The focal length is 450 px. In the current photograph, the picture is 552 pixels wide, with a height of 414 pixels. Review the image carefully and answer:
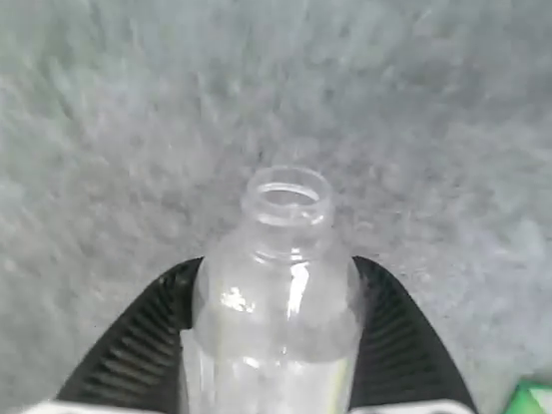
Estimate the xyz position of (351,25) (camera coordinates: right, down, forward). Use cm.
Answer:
(2.8, -6.6, 16.2)

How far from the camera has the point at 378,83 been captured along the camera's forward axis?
0.560ft

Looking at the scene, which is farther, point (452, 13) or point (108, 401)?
point (452, 13)

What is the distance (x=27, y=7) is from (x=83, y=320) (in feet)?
0.458

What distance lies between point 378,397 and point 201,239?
0.132 m

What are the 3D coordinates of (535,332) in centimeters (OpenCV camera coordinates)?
(12.8, 6.2, 21.9)

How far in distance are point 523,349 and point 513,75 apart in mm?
138

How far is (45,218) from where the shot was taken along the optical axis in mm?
201

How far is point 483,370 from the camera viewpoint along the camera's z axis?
230mm

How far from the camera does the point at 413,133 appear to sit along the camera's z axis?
17.9 centimetres

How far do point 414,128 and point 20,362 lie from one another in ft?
0.728

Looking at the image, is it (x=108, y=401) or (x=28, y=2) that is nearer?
(x=108, y=401)

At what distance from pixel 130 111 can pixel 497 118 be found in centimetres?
14.5

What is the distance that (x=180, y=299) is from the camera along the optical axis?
0.372 ft

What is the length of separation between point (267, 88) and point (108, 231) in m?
0.095

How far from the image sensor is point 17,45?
17.1cm

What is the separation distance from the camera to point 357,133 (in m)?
0.179

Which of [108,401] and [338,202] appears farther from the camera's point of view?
[338,202]

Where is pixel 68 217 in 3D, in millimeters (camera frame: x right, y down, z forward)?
(-90, 5, 201)

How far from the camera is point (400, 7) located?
0.522 ft

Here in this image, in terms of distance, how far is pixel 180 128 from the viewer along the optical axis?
7.15 inches
